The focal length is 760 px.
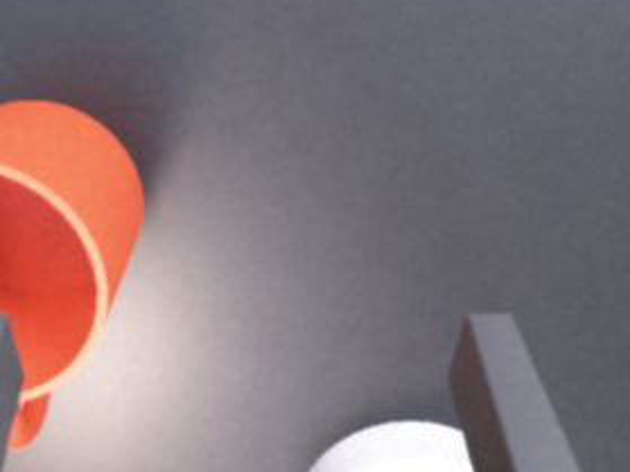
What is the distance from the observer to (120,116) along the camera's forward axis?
0.959ft

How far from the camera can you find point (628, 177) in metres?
0.32

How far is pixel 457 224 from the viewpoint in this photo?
12.61 inches

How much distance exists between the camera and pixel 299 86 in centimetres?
29.4

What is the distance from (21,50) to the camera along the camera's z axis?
280mm

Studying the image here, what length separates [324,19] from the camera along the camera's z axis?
0.935ft

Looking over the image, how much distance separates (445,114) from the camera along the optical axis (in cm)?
30.2
